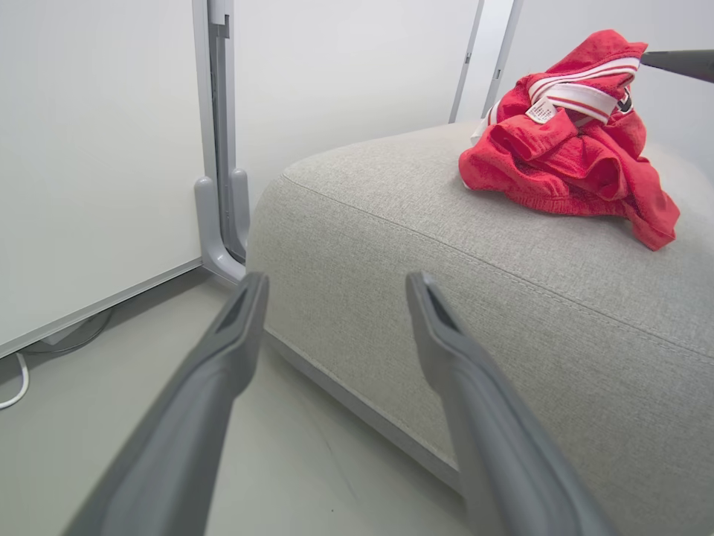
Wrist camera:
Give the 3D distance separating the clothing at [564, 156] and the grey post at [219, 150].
Estimated: 57.1 centimetres.
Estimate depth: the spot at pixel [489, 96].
It's roughly 134.8 centimetres from the lens.
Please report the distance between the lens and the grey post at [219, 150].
Estimated at 66.4 centimetres.
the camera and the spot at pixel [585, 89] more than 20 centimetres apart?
Yes
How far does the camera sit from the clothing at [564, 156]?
The depth is 33.7 centimetres.
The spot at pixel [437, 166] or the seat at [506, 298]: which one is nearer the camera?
The seat at [506, 298] is nearer the lens.
